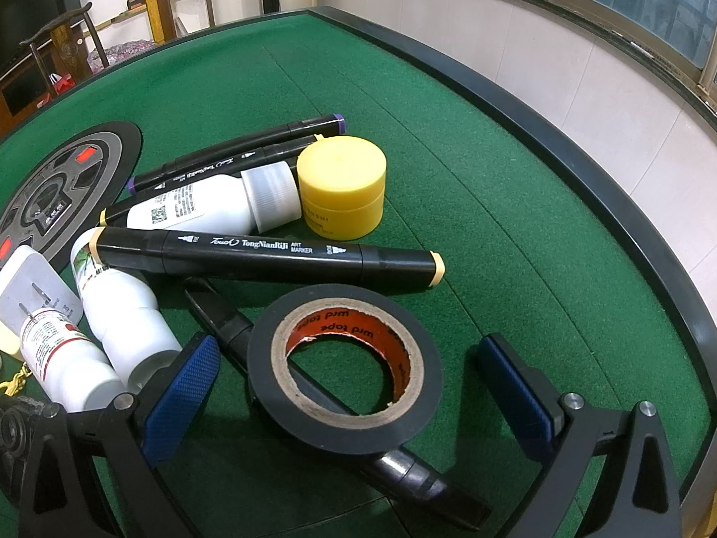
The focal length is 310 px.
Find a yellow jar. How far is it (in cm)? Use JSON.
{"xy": [341, 188], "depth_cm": 12.0}
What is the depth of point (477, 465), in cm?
8.4
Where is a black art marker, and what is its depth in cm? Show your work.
Position in the image: (272, 258)
Endpoints: (257, 281), (259, 236)
Apparent size = √((259 − 257)² + (281 − 236)²) = 45 px
Real size ≈ 1.6 cm
Distance = focal length × real size / apparent size = 310 × 1.6 / 45 = 11.0 cm
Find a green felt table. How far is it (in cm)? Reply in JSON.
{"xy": [475, 208], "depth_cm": 15.8}
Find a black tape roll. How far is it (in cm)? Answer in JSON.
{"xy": [346, 367], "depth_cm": 10.9}
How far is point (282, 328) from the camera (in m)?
0.09
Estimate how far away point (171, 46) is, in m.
0.41
